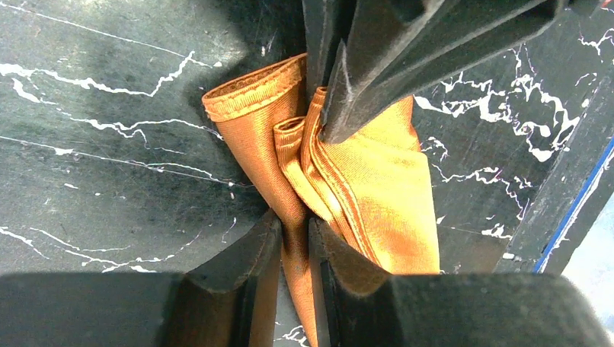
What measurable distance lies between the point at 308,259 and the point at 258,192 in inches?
1.47

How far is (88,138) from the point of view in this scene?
0.107 metres

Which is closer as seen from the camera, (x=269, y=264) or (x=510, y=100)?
(x=269, y=264)

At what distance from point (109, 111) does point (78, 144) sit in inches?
0.59

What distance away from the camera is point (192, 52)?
0.368ft

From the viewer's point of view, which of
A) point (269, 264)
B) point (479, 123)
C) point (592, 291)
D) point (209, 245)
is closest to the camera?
point (269, 264)

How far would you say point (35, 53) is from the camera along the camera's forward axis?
9.3 cm

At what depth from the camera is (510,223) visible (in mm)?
255

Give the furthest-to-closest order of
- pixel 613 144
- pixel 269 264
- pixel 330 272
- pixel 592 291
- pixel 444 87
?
pixel 592 291 > pixel 613 144 > pixel 444 87 > pixel 269 264 > pixel 330 272

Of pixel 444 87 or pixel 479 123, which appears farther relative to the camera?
pixel 479 123

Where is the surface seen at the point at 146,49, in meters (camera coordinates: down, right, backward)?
(-0.041, -0.052, -0.106)

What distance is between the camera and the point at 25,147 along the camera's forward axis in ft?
0.328

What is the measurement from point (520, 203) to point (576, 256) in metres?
0.159

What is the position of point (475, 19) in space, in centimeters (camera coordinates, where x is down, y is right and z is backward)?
(-3.9, 4.2, -8.3)

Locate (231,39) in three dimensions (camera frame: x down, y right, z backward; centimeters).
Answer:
(-4.8, -2.7, -11.6)

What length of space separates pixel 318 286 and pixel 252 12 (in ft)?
0.313

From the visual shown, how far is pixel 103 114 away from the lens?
0.107 metres

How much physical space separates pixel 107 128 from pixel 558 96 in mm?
263

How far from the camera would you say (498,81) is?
18.9 centimetres

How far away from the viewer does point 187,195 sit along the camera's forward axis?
0.130 metres

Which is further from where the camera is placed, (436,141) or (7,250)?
(436,141)

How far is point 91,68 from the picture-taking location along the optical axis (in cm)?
10.1

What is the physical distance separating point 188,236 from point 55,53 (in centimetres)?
7.9
